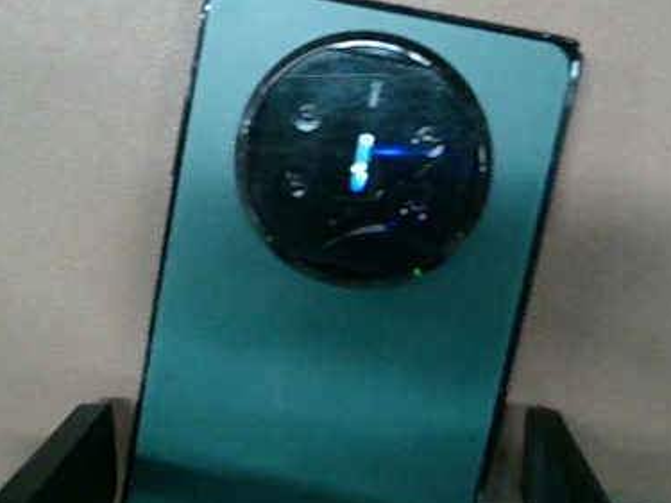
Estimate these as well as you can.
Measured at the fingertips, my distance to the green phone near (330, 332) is 4 cm.
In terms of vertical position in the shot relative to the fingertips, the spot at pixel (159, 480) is further down.
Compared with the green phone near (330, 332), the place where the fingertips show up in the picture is lower.
